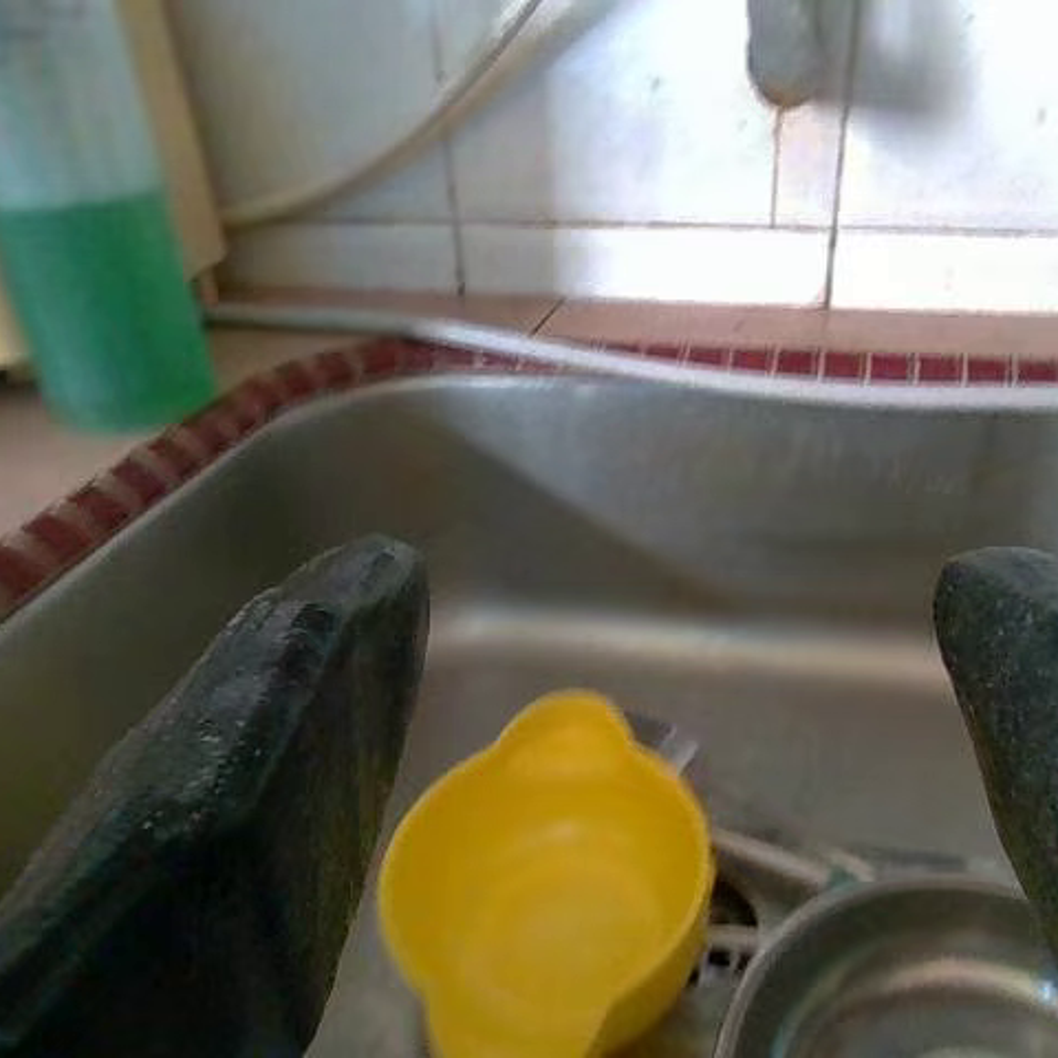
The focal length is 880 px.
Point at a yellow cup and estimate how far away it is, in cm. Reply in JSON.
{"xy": [547, 884], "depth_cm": 29.7}
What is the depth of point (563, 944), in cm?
27.6
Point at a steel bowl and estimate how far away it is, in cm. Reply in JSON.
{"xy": [918, 992], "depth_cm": 27.6}
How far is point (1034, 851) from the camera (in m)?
0.078
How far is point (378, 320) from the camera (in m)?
0.395
